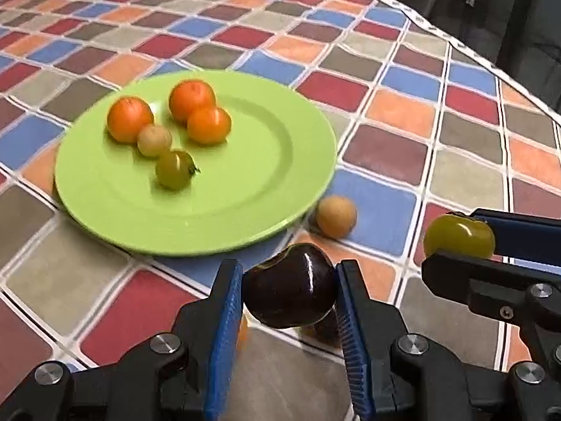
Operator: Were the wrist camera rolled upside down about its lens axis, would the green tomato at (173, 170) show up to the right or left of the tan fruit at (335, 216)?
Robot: Right.
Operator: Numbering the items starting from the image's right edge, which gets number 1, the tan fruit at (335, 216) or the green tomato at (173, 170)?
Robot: The tan fruit.
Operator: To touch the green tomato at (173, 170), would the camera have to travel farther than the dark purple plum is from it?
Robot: Yes.
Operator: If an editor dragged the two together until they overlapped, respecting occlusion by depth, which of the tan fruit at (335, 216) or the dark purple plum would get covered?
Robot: The tan fruit.
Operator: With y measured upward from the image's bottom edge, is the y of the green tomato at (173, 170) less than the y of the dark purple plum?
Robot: No.
